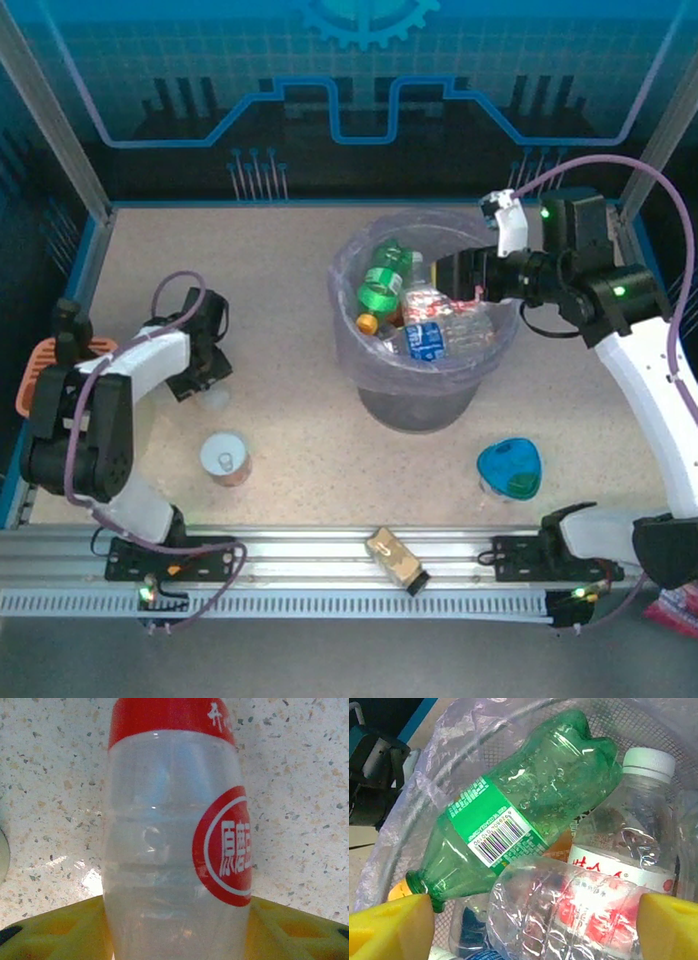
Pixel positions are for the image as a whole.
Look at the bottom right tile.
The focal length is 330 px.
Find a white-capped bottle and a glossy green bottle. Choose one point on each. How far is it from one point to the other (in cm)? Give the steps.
White-capped bottle: at (634, 811), depth ≈ 19.2 cm
Glossy green bottle: at (528, 802), depth ≈ 18.0 cm
Difference across the image ≈ 6.2 cm
Depth difference = 19.2 - 18.0 = 1.2 cm
Distance = sqrt(difference across the image^2 + depth difference^2) = sqrt(6.2^2 + 1.2^2) = 6.3 cm
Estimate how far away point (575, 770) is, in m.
0.185
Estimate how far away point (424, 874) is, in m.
0.193
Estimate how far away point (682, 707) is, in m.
0.168
